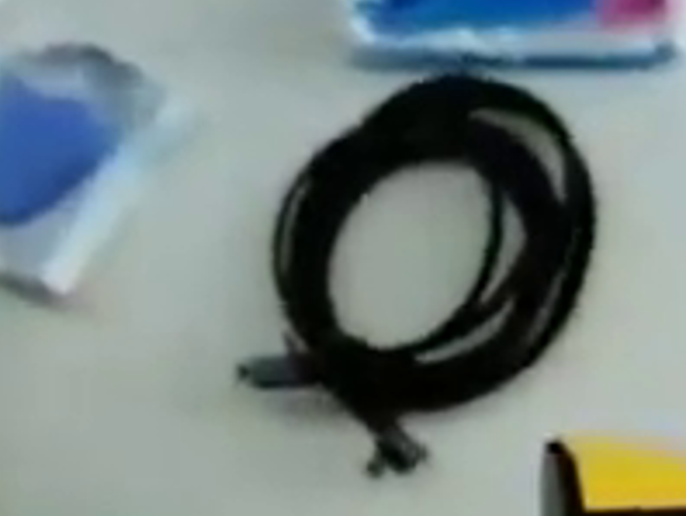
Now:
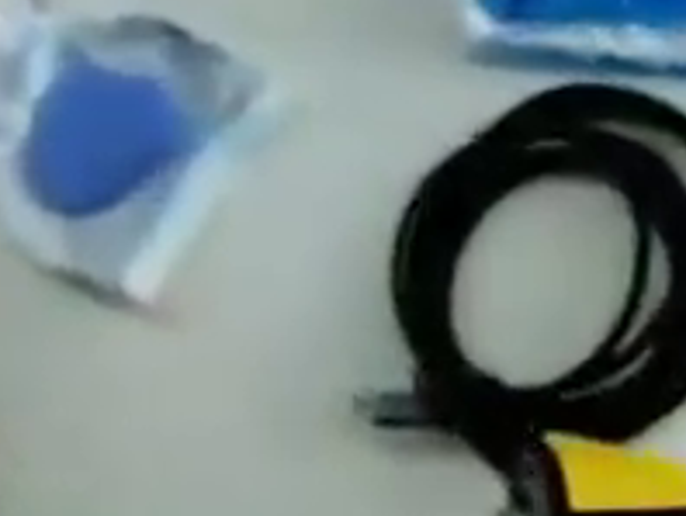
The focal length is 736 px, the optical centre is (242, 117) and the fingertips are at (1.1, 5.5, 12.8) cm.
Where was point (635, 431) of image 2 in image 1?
[495, 386]
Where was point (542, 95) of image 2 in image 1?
[410, 90]
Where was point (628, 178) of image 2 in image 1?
[488, 160]
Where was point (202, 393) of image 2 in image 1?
[115, 375]
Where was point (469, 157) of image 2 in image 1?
[346, 150]
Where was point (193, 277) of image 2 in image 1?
[108, 273]
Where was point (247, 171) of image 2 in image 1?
[155, 177]
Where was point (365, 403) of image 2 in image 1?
[247, 370]
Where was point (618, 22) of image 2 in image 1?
[488, 22]
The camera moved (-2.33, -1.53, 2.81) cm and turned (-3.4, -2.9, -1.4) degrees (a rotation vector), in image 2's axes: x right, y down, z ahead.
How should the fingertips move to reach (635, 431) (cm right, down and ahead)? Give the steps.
Match in image 1: (495, 386)
Lens distortion: too large to triangulate
Estimated depth ≈ 15.5 cm
Right of the camera ≈ 10.0 cm
Down from the camera ≈ 8.0 cm
Offset = (right, down, depth) − fingertips = (10.0, 8.0, 15.5) − (1.1, 5.5, 12.8) = (8.9, 2.5, 2.7) cm
Between the fingers? no
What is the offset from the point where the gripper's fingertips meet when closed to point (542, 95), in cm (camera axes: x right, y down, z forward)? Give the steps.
Match in image 1: (410, 90)
Lens distortion: too large to triangulate
Estimated depth ≈ 21.6 cm
Right of the camera ≈ 9.4 cm
Down from the camera ≈ -0.7 cm
Offset = (right, down, depth) − fingertips = (9.4, -0.7, 21.6) − (1.1, 5.5, 12.8) = (8.3, -6.2, 8.8) cm
Between the fingers? no
